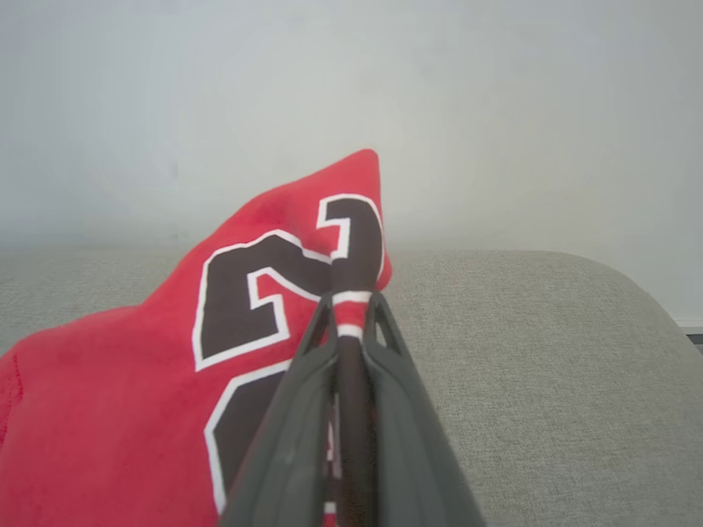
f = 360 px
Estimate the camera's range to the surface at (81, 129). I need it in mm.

Estimated at 367 mm.

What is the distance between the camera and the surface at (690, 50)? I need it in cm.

I'd estimate 32.1 cm.

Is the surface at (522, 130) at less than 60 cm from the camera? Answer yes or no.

yes

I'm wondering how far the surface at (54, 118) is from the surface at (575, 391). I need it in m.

0.506 m or so.

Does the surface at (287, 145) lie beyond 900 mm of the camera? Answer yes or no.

no

